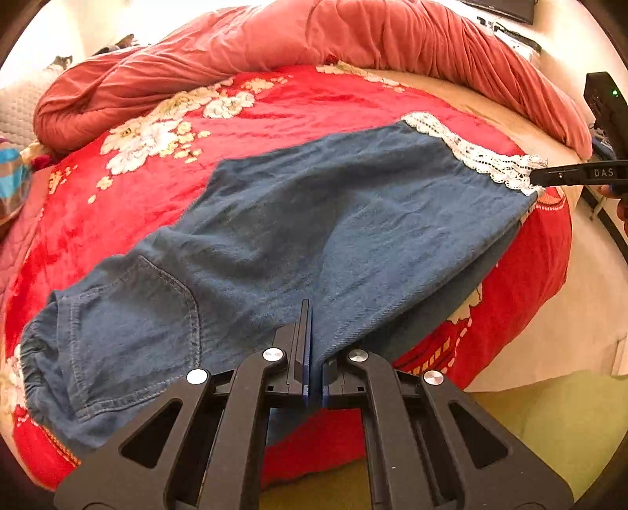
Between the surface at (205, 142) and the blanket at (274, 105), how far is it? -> 149 millimetres.
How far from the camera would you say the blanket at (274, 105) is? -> 361 millimetres.
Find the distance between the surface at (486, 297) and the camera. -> 145 millimetres.
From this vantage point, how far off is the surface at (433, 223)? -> 150 millimetres.
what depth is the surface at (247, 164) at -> 213 millimetres.
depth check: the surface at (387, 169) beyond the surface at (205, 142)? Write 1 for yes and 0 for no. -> 0
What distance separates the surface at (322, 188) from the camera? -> 175 millimetres.
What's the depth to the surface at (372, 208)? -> 167 millimetres.
